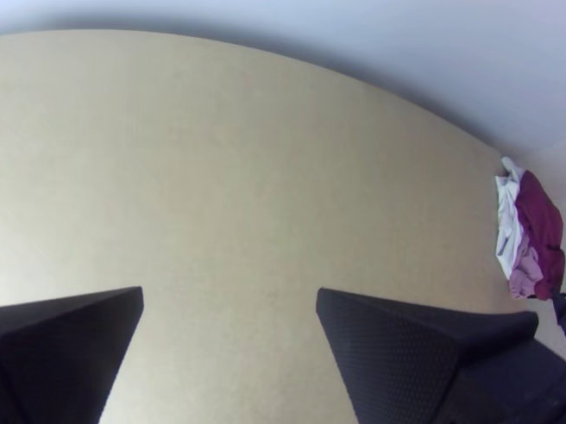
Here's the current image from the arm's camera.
- hey which is further back, point (30, 210) or point (356, 304)
= point (30, 210)
- Between point (347, 211) and point (353, 283), what's the distance, in cm? Number only.
= 8.7
- How far does the camera sit from point (253, 35), in cm? Number only.
= 46.3
- When you look at this picture and think about how far things are from the camera, which would you say is nearer, point (12, 179) or point (353, 283)?
= point (12, 179)
- Compare the depth of point (347, 211) and point (15, 228). Which is farther?
= point (347, 211)
- Could you work out the distance between point (30, 210) and point (356, 304), in cm? Number only.
= 30.3
- Can you measure point (15, 228) to point (253, 35), in cm? Number only.
= 47.4
